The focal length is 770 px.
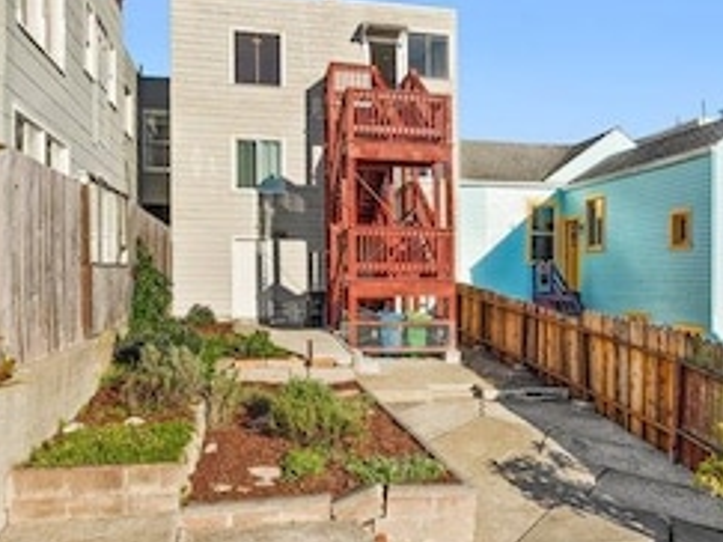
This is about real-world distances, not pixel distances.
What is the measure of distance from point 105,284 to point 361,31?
11.7 metres

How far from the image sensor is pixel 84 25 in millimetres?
13580

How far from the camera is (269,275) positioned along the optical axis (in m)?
19.9

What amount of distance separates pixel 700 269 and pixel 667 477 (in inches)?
384

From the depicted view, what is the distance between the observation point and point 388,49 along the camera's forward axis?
20665 mm

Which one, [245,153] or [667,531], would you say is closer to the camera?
[667,531]

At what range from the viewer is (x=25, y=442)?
22.3 feet

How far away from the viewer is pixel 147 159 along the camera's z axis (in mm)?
24894

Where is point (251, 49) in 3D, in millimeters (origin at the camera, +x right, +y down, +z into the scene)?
(-2786, -5792, 19518)

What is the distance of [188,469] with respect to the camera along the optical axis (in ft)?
24.8

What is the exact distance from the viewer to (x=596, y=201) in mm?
22307

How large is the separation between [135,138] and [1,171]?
53.9 ft

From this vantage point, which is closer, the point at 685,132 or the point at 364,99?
the point at 364,99

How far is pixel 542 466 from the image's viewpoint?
947 cm

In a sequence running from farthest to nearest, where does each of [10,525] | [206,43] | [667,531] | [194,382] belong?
1. [206,43]
2. [194,382]
3. [667,531]
4. [10,525]

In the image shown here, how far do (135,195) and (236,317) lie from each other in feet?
18.0

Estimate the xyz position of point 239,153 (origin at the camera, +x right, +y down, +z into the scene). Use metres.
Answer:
(-3.05, -3.08, 19.56)

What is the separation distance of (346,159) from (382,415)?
7168 mm

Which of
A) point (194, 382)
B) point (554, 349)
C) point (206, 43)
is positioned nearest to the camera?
point (194, 382)

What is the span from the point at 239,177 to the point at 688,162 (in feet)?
36.5

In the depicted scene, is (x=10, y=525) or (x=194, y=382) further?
(x=194, y=382)

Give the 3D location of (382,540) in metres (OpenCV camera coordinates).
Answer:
(0.20, 2.17, 6.52)

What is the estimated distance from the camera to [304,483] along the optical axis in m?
7.17
